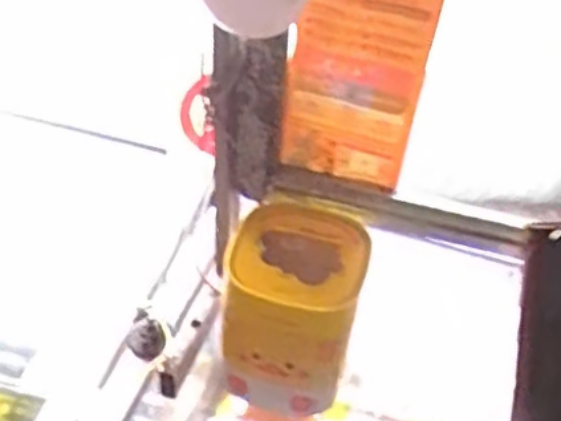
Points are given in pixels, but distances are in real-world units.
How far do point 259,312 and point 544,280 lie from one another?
21.2cm

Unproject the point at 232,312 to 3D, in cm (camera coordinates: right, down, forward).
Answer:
(-3.6, 7.7, 62.5)

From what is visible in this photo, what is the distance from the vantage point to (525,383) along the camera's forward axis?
0.627 metres

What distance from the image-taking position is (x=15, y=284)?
1241mm

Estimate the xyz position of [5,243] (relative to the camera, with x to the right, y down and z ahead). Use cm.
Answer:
(-40.4, 4.9, 121.8)

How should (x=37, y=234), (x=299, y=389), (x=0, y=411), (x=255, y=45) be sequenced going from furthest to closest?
(x=37, y=234) → (x=0, y=411) → (x=299, y=389) → (x=255, y=45)

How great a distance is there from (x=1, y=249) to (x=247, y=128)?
28.06 inches

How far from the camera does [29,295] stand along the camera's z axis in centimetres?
123.9

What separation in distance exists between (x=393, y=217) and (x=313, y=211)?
64 mm

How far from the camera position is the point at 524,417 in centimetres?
63.2

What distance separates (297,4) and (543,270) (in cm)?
27.0

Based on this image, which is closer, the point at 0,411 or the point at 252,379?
the point at 252,379

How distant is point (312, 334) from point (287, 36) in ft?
0.711

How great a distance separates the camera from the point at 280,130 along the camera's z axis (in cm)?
64.8

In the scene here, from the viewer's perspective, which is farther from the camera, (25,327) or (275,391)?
(25,327)

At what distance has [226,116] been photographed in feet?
2.078

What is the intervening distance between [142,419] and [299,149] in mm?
449

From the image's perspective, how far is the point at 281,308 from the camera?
1.952 ft

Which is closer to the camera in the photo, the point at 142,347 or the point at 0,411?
the point at 142,347

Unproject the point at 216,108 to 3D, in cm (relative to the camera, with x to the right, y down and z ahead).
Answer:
(-4.8, -7.7, 62.5)

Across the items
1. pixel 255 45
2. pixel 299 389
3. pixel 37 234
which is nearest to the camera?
pixel 255 45

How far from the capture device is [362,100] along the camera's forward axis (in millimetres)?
617

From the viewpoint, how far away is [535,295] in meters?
0.612
